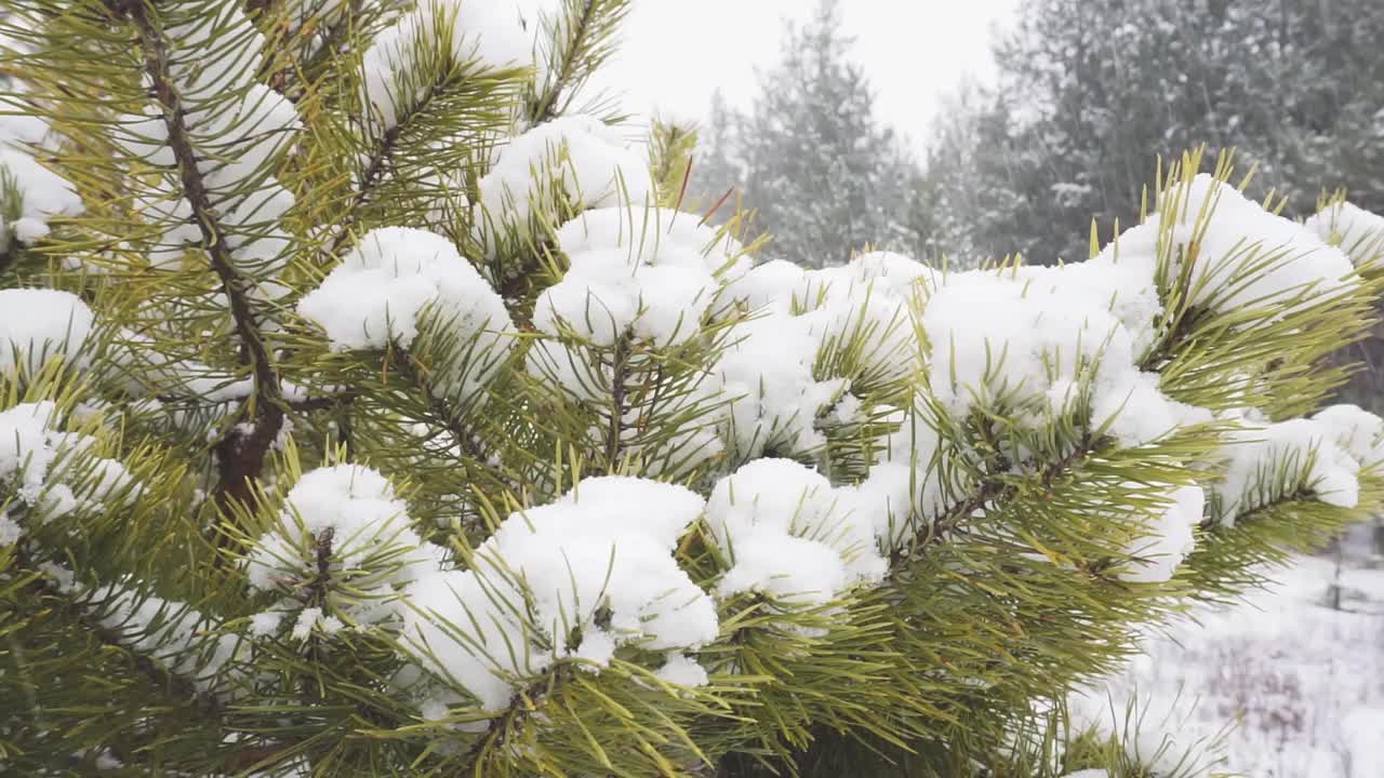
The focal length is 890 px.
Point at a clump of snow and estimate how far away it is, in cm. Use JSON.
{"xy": [564, 590], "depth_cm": 40.1}
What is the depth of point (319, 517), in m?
0.507
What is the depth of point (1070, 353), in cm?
51.3
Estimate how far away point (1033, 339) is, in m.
0.523
